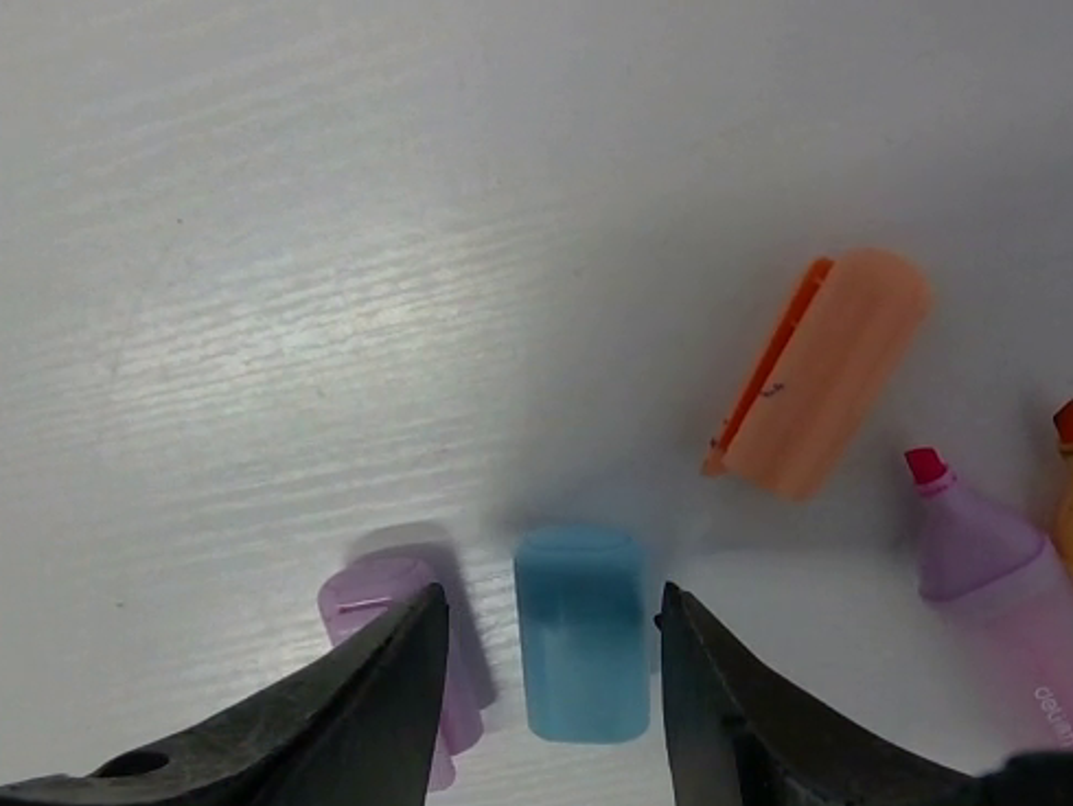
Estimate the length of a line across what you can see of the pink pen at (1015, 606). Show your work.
Actual size ≈ 2.0 cm
Endpoints: (960, 636), (1067, 579)
Size in the image = √((1067 - 960)² + (636 - 579)²) = 121 px
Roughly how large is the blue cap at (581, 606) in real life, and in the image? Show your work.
Actual size ≈ 4.0 cm
Endpoints: (578, 526), (586, 740)
Size in the image = √((586 - 578)² + (740 - 526)²) = 214 px
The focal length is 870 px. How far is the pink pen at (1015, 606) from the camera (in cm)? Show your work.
Distance from the camera = focal length · actual size / size in the image = 870 · 2.0 / 121 = 14.4 cm
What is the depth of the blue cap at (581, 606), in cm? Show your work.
Distance from the camera = focal length · actual size / size in the image = 870 · 4.0 / 214 = 16.3 cm
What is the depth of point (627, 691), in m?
0.157
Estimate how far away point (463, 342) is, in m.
0.153
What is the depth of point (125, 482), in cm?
17.0
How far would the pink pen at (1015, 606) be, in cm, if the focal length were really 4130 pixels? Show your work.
Distance from the camera = focal length · actual size / size in the image = 4130 · 2.0 / 121 = 68.3 cm
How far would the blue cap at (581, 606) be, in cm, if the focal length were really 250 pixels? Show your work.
Distance from the camera = focal length · actual size / size in the image = 250 · 4.0 / 214 = 4.7 cm
